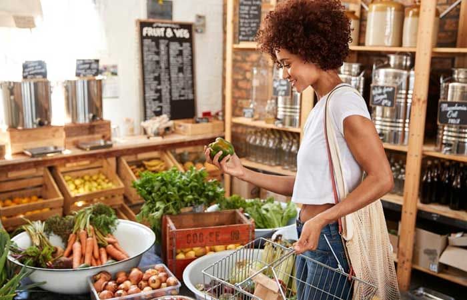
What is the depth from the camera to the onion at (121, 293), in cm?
181.8
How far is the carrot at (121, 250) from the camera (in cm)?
220.9
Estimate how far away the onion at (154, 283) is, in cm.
187.9
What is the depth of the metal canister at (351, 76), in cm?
379.1
